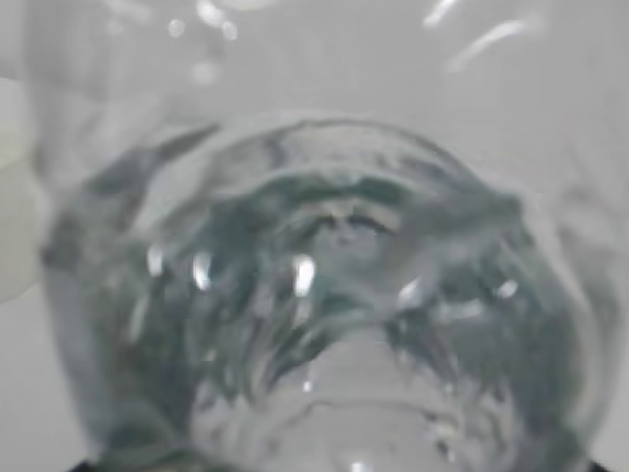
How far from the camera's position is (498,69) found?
0.348 meters

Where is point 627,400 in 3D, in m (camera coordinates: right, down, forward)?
(0.166, 0.087, 0.338)

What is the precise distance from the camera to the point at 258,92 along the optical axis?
37.7cm

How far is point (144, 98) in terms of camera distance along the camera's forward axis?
15.08 inches

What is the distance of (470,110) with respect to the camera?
362 mm

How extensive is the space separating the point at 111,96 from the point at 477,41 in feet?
0.707

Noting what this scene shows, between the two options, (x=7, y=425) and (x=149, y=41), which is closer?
(x=7, y=425)

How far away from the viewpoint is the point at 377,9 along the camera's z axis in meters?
0.345

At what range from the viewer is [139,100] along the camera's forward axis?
383mm

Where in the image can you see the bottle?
(345,334)

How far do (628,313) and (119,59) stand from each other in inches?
13.47

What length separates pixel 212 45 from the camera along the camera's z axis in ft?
1.224

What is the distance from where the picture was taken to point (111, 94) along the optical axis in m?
0.391

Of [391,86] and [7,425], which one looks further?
[391,86]

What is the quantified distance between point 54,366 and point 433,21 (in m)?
0.271

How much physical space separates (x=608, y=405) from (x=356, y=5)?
0.249m

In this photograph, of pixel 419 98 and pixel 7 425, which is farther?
pixel 419 98

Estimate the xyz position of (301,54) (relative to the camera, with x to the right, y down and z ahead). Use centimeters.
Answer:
(-0.7, -10.3, 36.5)
